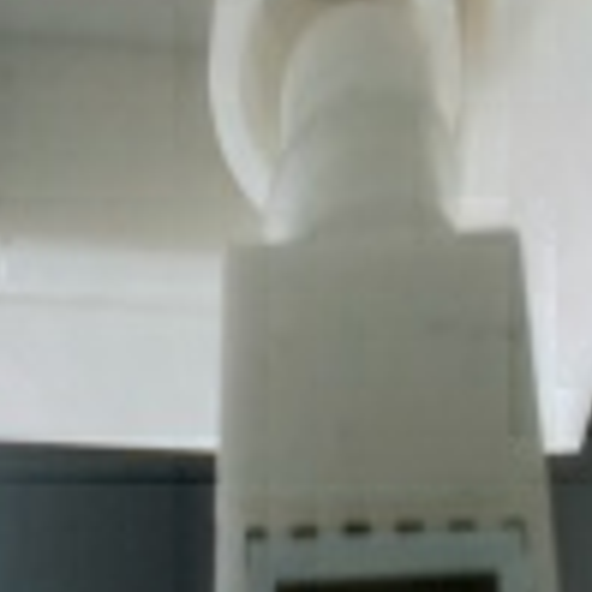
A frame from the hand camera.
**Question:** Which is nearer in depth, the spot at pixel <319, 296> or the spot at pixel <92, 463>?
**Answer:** the spot at pixel <319, 296>

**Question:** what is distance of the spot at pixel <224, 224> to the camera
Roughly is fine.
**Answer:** 0.14 m

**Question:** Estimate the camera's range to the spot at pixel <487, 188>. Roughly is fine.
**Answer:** 0.13 m

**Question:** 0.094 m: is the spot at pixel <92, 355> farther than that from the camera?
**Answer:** yes

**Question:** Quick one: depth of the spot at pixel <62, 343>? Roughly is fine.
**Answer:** 0.15 m

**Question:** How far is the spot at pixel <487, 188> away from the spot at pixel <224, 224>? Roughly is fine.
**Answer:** 0.04 m

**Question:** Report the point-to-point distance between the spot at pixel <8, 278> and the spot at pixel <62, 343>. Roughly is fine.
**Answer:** 0.01 m

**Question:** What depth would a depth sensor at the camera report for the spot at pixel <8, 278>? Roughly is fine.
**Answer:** 0.14 m

